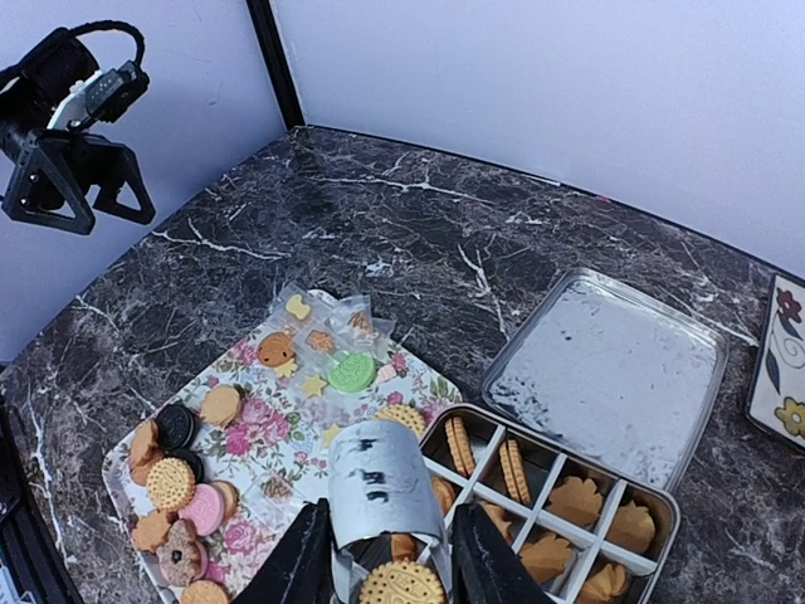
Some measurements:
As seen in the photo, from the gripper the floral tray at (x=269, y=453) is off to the left.
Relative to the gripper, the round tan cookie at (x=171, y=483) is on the left.
